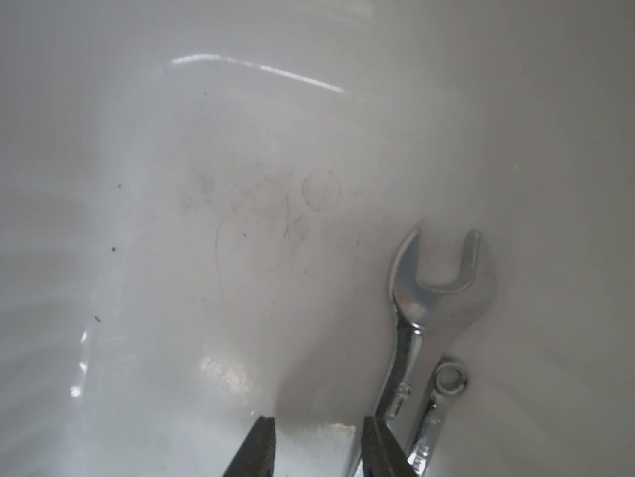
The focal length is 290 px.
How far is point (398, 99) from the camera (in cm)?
8.3
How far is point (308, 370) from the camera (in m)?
0.102
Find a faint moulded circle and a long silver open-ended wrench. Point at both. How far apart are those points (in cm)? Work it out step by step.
Faint moulded circle: pixel (321, 189), depth: about 8.9 cm
Long silver open-ended wrench: pixel (433, 312), depth: about 9.8 cm
Offset across the image: about 5.3 cm
Depth offset = 9.8 - 8.9 = 0.9 cm
Distance = sqrt(offset across the image^2 + depth offset^2) = sqrt(5.3^2 + 0.9^2) = 5.4 cm
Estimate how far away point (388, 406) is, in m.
0.102
